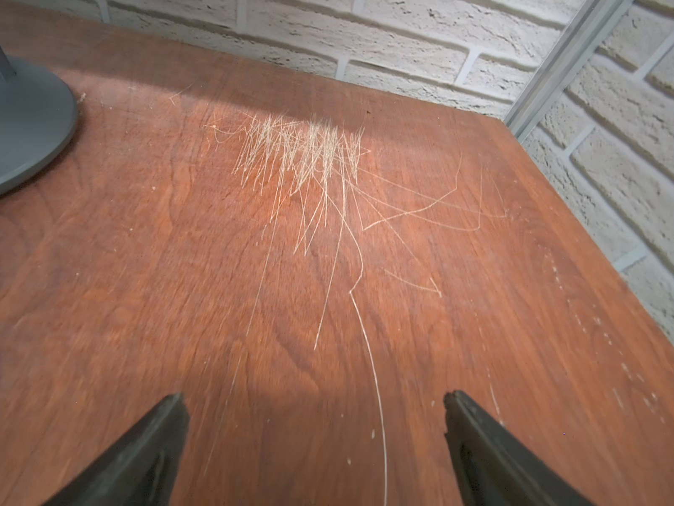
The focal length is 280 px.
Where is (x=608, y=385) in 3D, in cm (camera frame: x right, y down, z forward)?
(17.1, 7.8, 19.4)

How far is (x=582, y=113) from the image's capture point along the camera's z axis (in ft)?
1.256

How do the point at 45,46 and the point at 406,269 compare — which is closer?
the point at 406,269

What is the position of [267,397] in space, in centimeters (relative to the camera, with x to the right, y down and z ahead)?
(-3.3, 6.3, 13.1)

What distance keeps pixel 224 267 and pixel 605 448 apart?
0.757ft

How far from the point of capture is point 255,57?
0.366m

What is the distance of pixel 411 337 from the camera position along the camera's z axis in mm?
172

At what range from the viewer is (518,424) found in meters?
0.160

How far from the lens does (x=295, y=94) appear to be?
12.66 inches

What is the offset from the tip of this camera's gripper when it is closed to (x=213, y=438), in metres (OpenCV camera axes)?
(-0.046, 0.024, 0.021)

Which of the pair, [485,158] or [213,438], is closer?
[213,438]

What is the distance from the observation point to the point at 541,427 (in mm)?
162

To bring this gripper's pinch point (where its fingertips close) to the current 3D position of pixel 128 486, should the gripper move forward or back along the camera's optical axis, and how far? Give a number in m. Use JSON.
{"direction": "back", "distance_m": 0.030}

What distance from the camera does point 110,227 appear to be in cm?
15.9

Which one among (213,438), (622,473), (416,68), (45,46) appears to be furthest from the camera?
(416,68)

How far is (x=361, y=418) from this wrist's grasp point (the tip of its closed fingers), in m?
0.052

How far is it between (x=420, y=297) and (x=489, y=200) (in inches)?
6.19

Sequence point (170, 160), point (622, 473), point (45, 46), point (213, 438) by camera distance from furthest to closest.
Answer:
point (45, 46), point (170, 160), point (622, 473), point (213, 438)

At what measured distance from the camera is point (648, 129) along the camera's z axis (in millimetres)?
315

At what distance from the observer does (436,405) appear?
0.498ft

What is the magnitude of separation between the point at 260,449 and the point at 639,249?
397mm

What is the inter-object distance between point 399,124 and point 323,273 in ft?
0.779

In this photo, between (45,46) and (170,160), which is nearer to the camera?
(170,160)

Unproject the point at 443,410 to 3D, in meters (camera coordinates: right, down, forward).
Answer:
(0.054, 0.075, 0.151)

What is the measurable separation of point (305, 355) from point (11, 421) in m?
0.119

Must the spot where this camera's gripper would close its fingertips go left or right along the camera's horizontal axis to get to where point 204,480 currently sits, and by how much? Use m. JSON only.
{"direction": "left", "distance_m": 0.046}

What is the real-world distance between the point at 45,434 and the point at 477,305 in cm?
23.3
